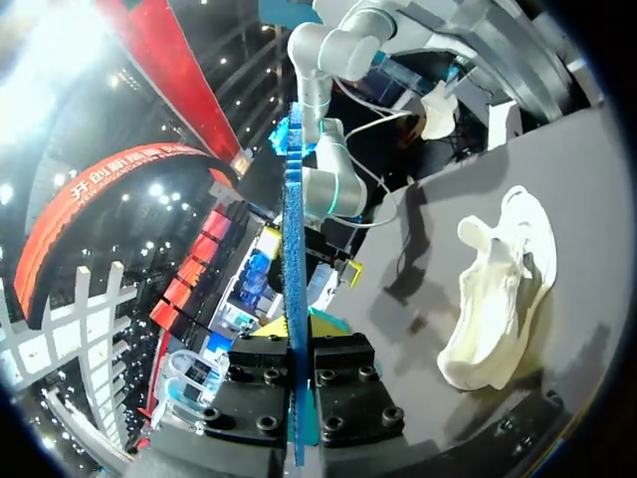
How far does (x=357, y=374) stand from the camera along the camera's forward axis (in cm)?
6.7

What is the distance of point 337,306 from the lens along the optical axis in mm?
870

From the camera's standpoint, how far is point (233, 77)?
3.623m

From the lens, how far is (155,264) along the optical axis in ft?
15.107

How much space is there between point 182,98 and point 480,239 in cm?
451.8

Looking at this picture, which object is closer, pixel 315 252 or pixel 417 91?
pixel 315 252

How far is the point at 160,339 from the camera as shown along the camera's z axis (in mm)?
4857

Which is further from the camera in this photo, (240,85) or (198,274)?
(198,274)

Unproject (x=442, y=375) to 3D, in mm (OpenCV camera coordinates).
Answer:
(213, 224, 239)

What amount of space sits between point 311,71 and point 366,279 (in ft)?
2.244

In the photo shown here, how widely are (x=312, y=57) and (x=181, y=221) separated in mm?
5842

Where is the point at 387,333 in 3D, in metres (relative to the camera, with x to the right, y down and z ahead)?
(0.186, 0.232, 0.457)

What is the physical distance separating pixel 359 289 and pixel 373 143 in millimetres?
2521

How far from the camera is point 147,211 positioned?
3.654m

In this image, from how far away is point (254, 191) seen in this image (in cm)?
246.6

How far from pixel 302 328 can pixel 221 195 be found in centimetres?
631.5

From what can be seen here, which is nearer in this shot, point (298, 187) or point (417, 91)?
point (298, 187)

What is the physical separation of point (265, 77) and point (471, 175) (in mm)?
6107

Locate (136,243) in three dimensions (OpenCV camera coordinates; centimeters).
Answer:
(-409.2, 11.5, 367.0)

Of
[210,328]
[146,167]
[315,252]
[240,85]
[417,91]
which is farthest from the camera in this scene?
[210,328]

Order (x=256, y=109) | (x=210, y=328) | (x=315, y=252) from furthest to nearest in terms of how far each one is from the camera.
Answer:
1. (x=210, y=328)
2. (x=256, y=109)
3. (x=315, y=252)

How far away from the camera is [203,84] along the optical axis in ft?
9.588

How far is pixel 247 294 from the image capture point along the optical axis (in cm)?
594.6
